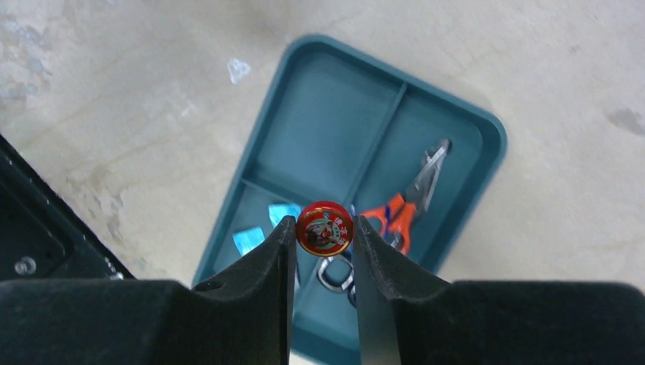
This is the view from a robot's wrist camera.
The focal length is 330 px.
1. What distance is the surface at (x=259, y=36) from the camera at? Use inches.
9 in
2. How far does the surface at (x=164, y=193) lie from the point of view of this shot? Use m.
0.26 m
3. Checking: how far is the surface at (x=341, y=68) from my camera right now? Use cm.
23 cm
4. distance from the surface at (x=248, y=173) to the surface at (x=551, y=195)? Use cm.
22 cm
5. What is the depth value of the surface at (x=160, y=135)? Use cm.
25 cm
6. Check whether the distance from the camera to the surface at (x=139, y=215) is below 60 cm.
Yes
